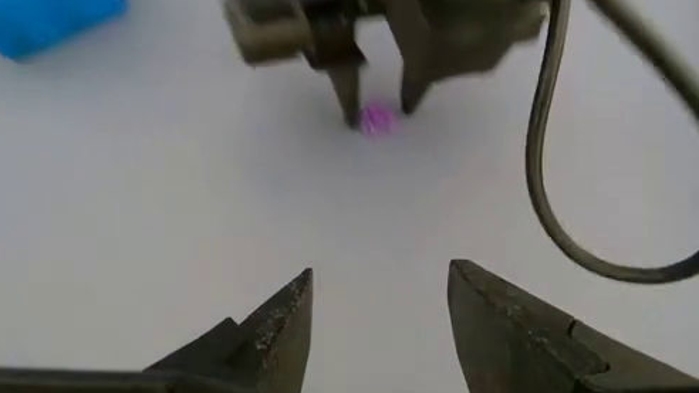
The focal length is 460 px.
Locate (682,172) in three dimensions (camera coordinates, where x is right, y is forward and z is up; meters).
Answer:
(0.233, 0.330, 0.017)

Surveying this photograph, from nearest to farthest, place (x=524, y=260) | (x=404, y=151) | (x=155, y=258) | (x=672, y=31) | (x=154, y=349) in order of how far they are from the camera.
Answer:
(x=154, y=349)
(x=155, y=258)
(x=524, y=260)
(x=404, y=151)
(x=672, y=31)

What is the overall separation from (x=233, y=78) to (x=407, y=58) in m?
0.142

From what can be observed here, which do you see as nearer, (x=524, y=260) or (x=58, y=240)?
(x=58, y=240)

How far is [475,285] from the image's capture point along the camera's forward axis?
88 mm

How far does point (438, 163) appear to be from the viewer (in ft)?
0.988

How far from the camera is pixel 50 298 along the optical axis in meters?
0.227

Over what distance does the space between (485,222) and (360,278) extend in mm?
88

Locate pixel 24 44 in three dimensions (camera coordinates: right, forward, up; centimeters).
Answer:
(-21.3, 29.0, 10.0)

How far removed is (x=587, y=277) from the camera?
28.1 cm

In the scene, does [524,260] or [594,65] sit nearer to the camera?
[524,260]

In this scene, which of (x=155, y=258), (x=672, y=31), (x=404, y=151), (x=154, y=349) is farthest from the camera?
(x=672, y=31)

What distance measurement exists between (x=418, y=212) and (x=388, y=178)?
0.093 feet

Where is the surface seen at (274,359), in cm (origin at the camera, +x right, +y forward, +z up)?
(-1.1, 6.7, -2.4)

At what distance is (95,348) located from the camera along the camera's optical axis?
0.723 feet

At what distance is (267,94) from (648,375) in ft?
0.917

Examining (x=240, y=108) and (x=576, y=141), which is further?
(x=576, y=141)

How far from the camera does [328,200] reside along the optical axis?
277 mm

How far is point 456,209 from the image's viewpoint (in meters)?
0.288

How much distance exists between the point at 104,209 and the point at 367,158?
6.25 inches

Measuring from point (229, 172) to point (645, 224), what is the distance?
0.268 meters

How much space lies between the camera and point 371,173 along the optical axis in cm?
29.0

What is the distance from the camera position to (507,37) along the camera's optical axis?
0.199 m
